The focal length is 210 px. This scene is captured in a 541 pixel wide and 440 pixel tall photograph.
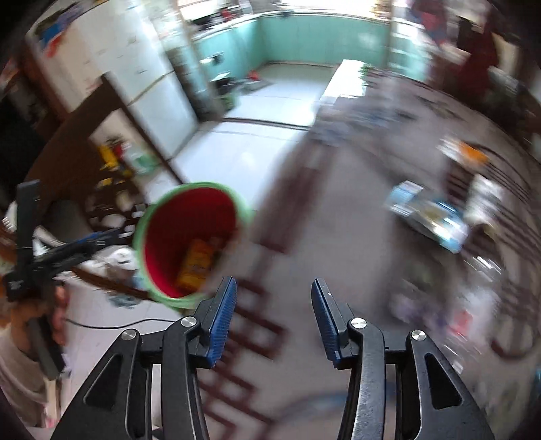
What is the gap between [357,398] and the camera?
4.1 cm

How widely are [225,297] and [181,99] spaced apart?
1.753 metres

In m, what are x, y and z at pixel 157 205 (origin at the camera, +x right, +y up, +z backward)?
(-0.236, 0.048, -0.388)

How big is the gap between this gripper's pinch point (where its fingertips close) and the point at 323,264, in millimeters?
99

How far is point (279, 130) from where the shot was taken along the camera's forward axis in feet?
4.608

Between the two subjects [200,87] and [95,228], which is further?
[200,87]

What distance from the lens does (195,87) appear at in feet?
4.421

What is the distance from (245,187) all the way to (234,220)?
30.31 inches

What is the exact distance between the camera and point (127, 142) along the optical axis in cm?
125.9

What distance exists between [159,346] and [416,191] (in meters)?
0.284

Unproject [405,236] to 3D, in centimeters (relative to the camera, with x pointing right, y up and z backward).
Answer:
(15.7, -0.9, -20.8)

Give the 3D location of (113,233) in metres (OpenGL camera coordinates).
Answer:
(-0.192, -0.006, -0.201)

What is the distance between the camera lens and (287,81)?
69.71 inches

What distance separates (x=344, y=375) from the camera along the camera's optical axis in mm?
158

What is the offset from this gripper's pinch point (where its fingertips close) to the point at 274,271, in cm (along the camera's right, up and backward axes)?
(0.2, -0.9, -8.8)

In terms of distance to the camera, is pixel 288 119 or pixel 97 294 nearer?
pixel 97 294

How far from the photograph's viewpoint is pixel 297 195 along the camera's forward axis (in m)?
0.254

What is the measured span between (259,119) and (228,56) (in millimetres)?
858

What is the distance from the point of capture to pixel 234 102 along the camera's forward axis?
1.612m

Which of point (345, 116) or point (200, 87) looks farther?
point (200, 87)

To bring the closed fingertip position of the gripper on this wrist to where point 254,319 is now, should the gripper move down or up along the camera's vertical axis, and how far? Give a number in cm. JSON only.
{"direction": "down", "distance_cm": 5.6}

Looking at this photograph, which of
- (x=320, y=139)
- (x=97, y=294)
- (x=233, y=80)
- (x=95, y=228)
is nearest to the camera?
(x=320, y=139)

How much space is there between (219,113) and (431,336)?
1.870 meters

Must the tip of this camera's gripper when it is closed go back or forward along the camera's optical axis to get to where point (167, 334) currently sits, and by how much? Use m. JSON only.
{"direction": "back", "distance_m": 0.064}

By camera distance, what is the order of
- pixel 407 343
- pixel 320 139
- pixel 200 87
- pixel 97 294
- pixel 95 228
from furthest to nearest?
pixel 200 87
pixel 97 294
pixel 95 228
pixel 320 139
pixel 407 343

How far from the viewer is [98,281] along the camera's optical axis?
343mm

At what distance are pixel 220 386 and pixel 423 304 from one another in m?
0.233
